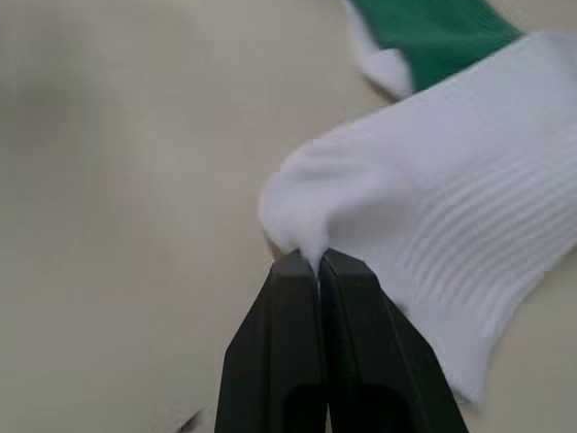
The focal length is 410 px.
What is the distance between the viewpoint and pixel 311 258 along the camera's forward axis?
9.1 cm

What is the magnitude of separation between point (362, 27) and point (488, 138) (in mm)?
107

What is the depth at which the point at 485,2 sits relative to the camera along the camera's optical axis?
219 mm

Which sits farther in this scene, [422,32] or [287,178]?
[422,32]

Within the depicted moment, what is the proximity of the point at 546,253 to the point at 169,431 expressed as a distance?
0.111 metres

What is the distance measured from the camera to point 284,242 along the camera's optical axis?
0.328 feet

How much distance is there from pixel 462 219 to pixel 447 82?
6.0 centimetres

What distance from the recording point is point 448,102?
141mm

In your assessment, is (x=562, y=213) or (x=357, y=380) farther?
(x=562, y=213)

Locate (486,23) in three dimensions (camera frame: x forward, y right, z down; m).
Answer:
(0.206, 0.101, -0.099)

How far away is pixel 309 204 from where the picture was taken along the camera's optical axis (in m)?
0.104

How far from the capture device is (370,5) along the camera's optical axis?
0.208 m

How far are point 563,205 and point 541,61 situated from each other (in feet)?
0.211

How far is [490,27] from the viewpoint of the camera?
0.203 m

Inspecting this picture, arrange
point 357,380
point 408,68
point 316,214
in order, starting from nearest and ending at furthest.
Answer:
point 357,380 → point 316,214 → point 408,68

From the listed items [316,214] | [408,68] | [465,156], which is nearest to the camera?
[316,214]

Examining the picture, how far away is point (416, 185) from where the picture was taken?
11.7cm

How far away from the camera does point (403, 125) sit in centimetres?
13.5

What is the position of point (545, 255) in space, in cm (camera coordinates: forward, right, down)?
(11.5, 7.3, 1.1)

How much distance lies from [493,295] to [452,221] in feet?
0.073

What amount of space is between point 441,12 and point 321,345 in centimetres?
20.5

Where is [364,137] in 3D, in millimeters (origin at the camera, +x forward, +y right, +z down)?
(131, 24, -25)

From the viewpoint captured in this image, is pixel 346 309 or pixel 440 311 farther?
pixel 440 311
